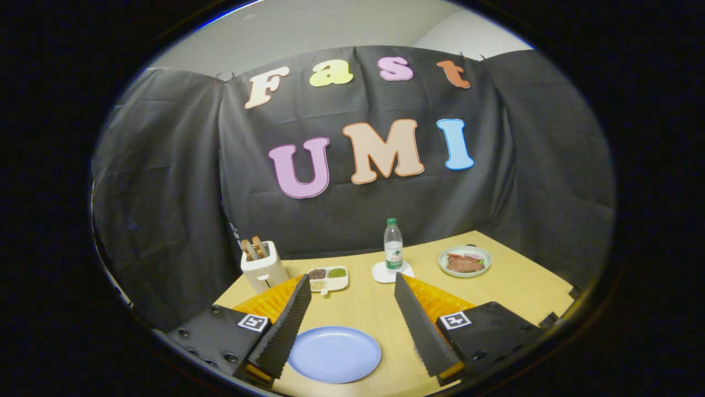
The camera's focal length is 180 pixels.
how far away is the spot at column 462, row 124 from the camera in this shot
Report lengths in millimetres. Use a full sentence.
From where the picture was taken, the spot at column 462, row 124 is about 727 mm away.
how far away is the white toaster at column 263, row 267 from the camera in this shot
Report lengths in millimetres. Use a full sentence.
From where the picture was taken, the white toaster at column 263, row 267 is about 441 mm away.
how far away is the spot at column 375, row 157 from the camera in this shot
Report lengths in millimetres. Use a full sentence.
From where the picture was taken, the spot at column 375, row 157 is about 764 mm away.
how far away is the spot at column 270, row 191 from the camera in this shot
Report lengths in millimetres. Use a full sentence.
From where the picture was taken, the spot at column 270, row 191 is about 785 mm away.
